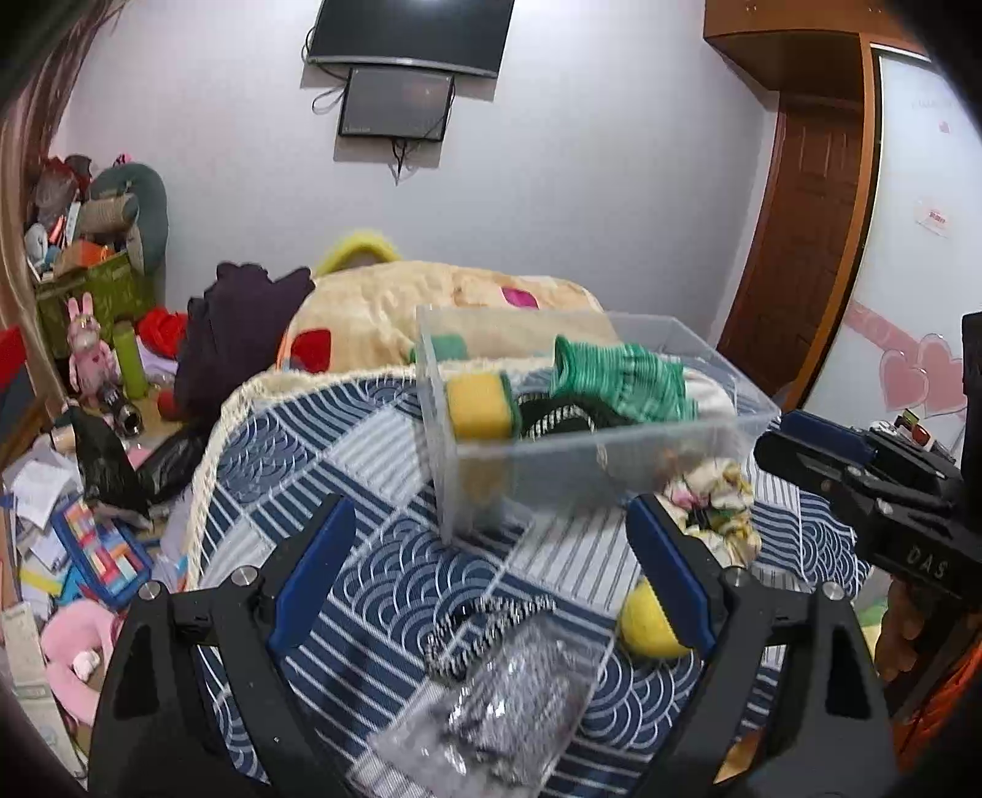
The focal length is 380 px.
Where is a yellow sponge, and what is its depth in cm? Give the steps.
Location: (479, 400)
Endpoints: (449, 411), (513, 402)
Apparent span = √((513 − 449)² + (411 − 402)²) = 65 px
Physical span ≈ 2.9 cm
Depth = focal length × physical span / apparent span = 380 × 2.9 / 65 = 17.0 cm
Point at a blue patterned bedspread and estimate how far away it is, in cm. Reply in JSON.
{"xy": [353, 439], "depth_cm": 26.4}
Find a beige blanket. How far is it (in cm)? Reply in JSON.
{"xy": [366, 306], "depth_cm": 66.2}
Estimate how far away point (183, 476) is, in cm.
40.3
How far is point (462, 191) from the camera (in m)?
1.352
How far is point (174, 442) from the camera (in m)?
0.438
